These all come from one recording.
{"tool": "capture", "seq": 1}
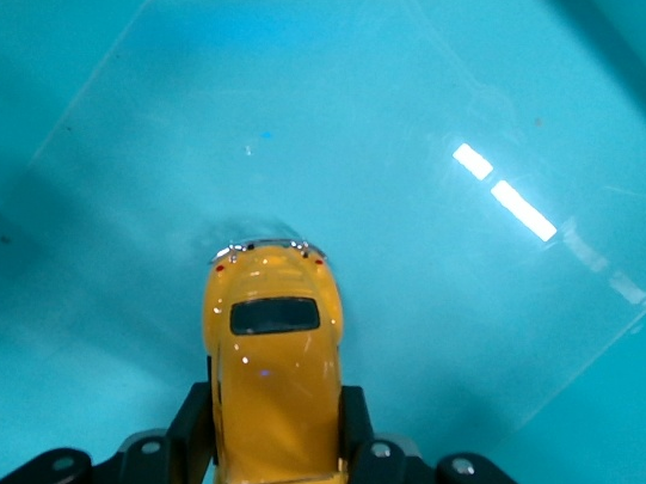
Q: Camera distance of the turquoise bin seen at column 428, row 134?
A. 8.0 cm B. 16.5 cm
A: B
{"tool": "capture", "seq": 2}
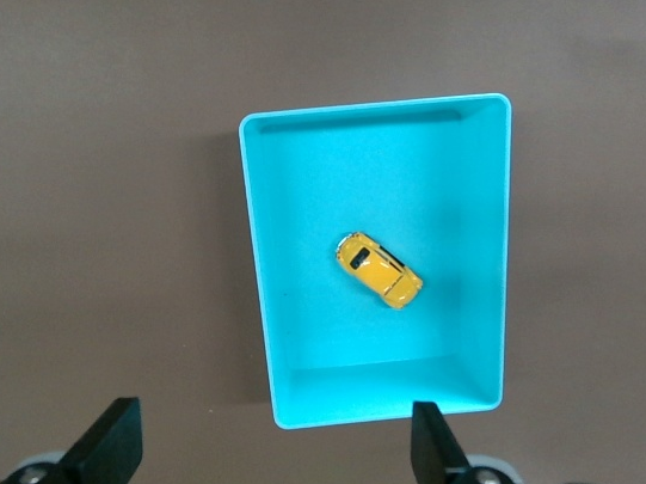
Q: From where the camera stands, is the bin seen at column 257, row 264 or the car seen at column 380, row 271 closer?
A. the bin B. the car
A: A
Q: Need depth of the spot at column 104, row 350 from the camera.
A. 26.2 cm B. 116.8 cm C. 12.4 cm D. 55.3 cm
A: D
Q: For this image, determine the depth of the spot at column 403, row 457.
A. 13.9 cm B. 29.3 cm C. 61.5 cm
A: C
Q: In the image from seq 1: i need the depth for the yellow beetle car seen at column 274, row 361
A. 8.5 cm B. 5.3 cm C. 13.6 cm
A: C
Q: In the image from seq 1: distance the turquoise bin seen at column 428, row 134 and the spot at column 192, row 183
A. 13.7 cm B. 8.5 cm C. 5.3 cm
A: B
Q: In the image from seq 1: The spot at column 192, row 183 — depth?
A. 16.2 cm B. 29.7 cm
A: A
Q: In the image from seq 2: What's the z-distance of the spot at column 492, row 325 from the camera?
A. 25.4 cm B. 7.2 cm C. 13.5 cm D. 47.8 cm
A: D
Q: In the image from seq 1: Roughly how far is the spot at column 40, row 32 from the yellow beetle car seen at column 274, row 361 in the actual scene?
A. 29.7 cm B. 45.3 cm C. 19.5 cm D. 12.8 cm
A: D
